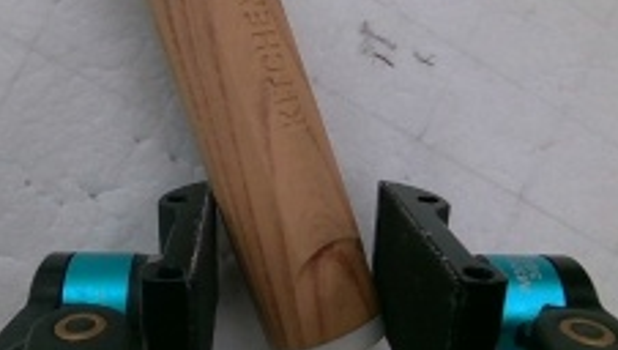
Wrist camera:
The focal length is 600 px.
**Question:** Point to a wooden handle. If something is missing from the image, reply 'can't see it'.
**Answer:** (250,110)

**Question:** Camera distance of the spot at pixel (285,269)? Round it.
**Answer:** Relative to the camera, the spot at pixel (285,269) sits at a depth of 8 centimetres.

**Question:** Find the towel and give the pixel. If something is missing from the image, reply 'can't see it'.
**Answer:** can't see it

